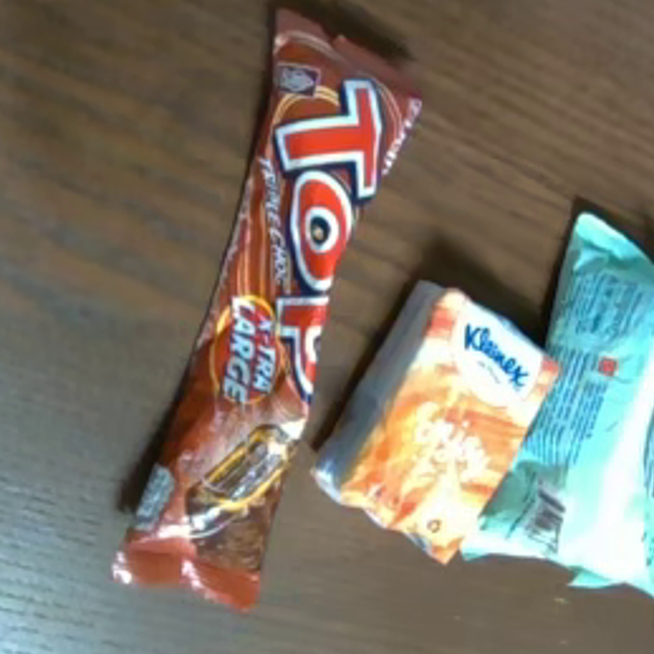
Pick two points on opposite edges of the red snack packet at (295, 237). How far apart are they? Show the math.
Actual size ≈ 16.8 cm
Opposite edges: (191, 586), (352, 47)
Size in the image = sqrt((352 - 191)^2 + (586 - 47)^2) = 563 px
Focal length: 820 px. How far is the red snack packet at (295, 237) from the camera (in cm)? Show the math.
Distance = focal length * actual size / size in the image = 820 * 16.8 / 563 = 24.5 cm
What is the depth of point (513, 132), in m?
0.278
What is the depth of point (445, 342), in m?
0.246
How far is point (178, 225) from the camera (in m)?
0.249
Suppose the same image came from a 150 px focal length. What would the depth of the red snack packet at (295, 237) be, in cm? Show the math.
Distance = focal length * actual size / size in the image = 150 * 16.8 / 563 = 4.5 cm
